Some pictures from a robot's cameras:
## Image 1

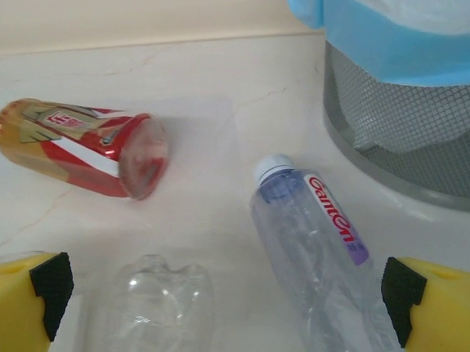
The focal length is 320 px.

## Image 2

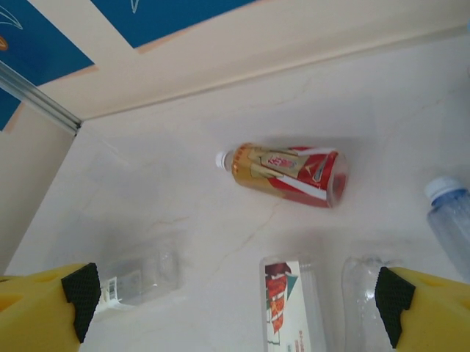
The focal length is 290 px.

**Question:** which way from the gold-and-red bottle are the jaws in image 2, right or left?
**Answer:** Left.

